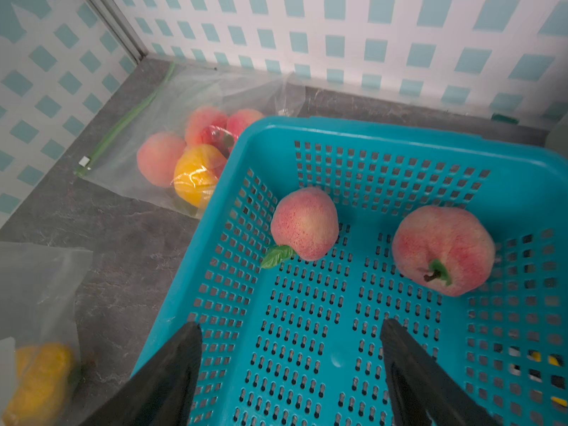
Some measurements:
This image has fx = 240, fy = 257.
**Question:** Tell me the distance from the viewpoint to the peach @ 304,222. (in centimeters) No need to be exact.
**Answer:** Maybe 22 centimeters.

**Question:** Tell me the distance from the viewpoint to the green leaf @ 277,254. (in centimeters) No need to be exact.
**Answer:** Maybe 26 centimeters.

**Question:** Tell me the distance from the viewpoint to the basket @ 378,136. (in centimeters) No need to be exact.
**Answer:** Maybe 20 centimeters.

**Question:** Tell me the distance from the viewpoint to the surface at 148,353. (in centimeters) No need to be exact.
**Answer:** Maybe 17 centimeters.

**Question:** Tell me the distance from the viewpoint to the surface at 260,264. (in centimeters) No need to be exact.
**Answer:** Maybe 27 centimeters.

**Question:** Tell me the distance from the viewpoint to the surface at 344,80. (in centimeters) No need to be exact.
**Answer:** Maybe 40 centimeters.

